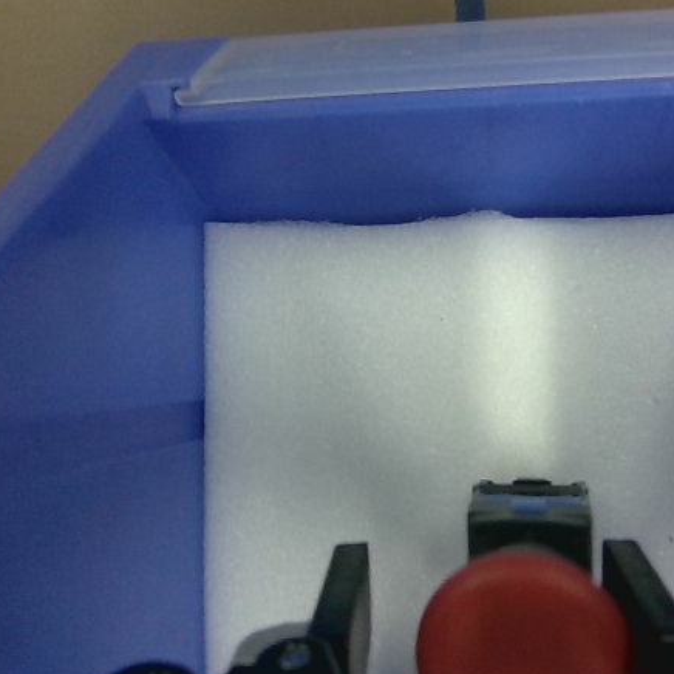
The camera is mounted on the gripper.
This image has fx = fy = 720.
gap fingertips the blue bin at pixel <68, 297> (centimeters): 10.8
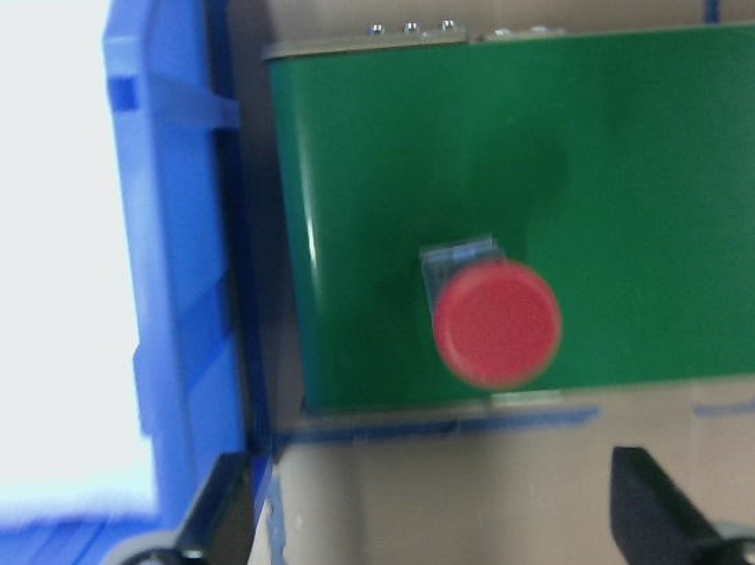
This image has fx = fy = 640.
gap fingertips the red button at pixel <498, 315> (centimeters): 6.7
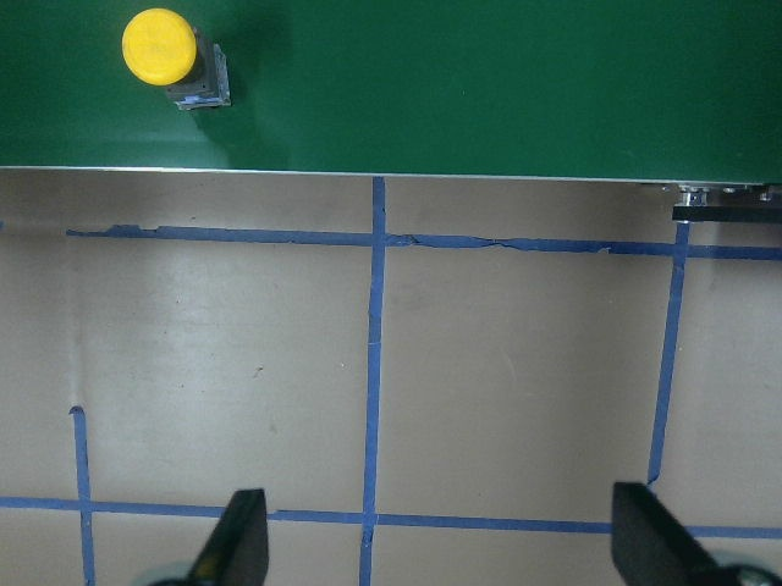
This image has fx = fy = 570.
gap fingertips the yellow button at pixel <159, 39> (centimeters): 27.5
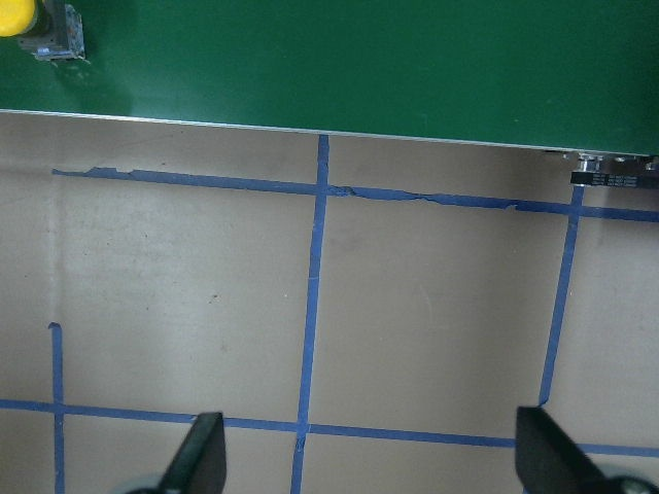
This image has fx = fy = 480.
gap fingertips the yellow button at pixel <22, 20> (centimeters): 32.1
